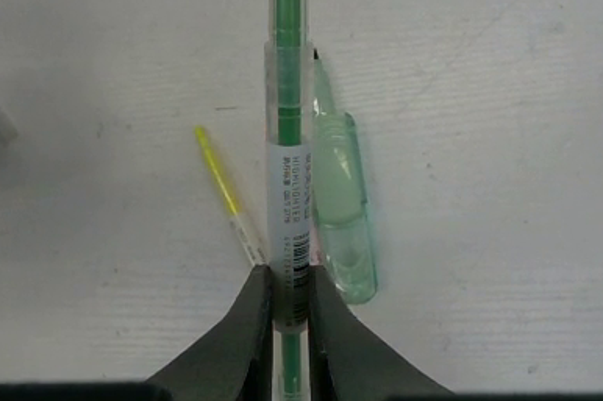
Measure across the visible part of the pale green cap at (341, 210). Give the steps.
True span ≈ 11.1 cm
Opposite edges: (318, 56), (355, 303)
Span in the image = √((355 − 318)² + (303 − 56)²) = 250 px
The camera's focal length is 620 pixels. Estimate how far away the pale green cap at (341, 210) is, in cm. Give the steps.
Distance from the camera = focal length × true span / span in the image = 620 × 11.1 / 250 = 27.5 cm
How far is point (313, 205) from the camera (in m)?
0.273
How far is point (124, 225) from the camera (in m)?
0.294
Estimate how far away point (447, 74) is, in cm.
27.3
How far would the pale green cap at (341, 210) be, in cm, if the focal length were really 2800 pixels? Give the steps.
Distance from the camera = focal length × true span / span in the image = 2800 × 11.1 / 250 = 124.3 cm
